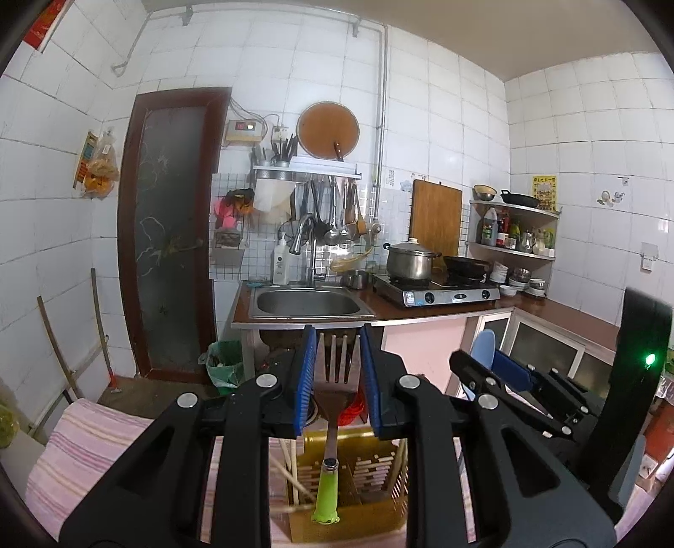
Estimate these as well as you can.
Which has the larger distance to the camera, the amber utensil holder at <349, 476> or point <196, 73>? point <196, 73>
Is point <472, 143> out past 70 cm from the camera? Reply YES or NO. YES
Tell me which of the gas stove at <438, 290> and point <175, 354> sits nearer to the lens. the gas stove at <438, 290>
What is the depth value of the lidded pot at <410, 259>? Measure in centimetres. A rough figure will do. 123 cm
What's the camera's distance to the steel sink at <309, 302>? Measure in centimetres. A rough figure will do. 119 cm
